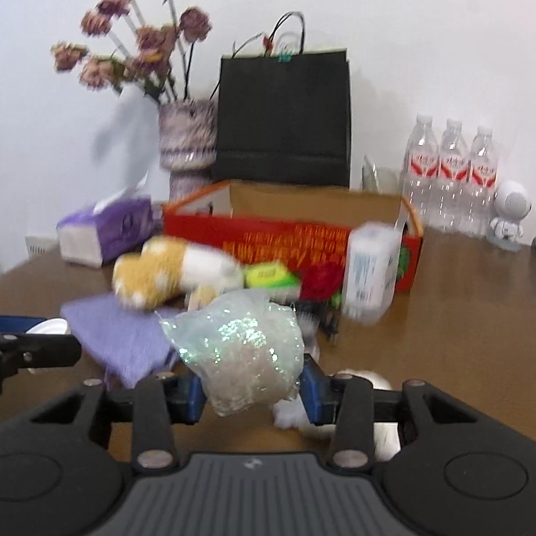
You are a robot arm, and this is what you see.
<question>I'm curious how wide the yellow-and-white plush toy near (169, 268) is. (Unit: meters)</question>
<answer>0.065m</answer>
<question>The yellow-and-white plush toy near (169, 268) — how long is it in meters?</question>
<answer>0.125m</answer>
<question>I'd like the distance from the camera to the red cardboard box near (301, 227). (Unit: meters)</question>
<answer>0.370m</answer>
